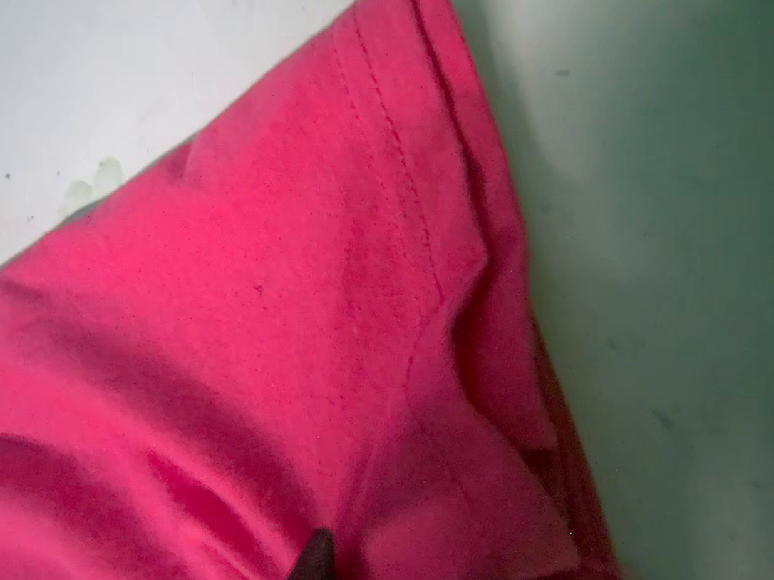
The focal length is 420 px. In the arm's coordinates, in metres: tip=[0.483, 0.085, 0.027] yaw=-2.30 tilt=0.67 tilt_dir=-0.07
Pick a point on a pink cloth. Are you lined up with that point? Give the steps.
Pink cloth: pixel (245, 365)
Spot straight below the gripper: (380, 545)
Error right in the image: about -0.042 m
Error up in the image: about 0.036 m
Image right, in the arm's axes = (cos(yaw), sin(yaw)) = (cos(-2.30), sin(-2.30)) = (-0.666, -0.746)
Image up, in the arm's axes = (-sin(yaw), cos(yaw)) = (0.746, -0.666)
Move = error right * image right + error up * image up = -0.042 * (-0.666, -0.746) + 0.036 * (0.746, -0.666) = (0.055, 0.007) m
Target = tip + move = (0.483, 0.085) + (0.055, 0.007) = (0.538, 0.092) m
Distance to move = sqrt(0.055^2 + 0.007^2) = 0.055 m
Lined up (within 0.02 m)? 0.055 >= 0.02, so no
